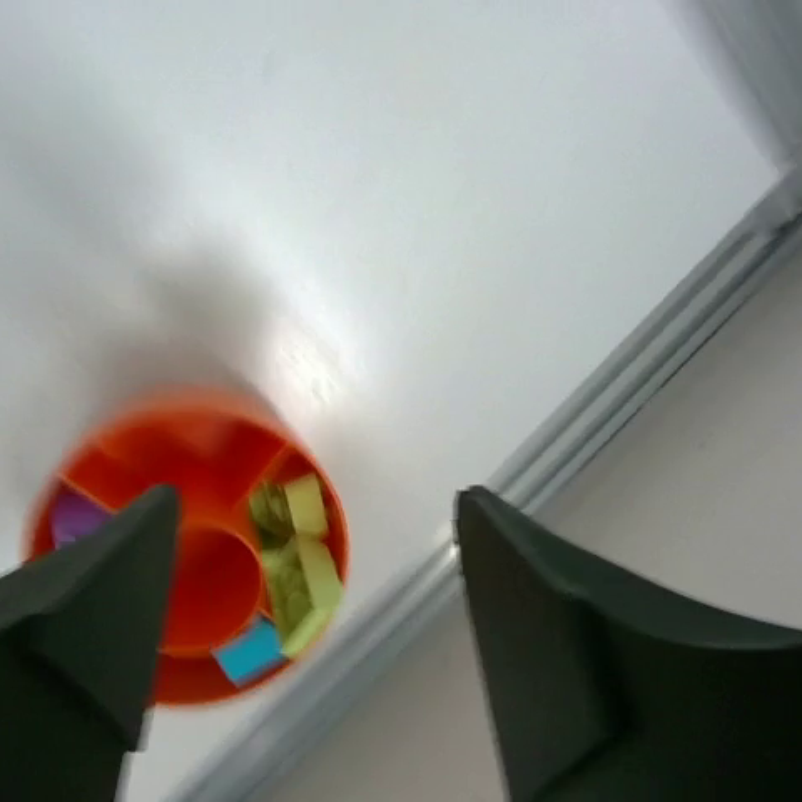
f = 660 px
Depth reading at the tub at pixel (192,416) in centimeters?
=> approximately 36.8 centimetres
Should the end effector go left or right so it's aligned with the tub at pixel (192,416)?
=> left
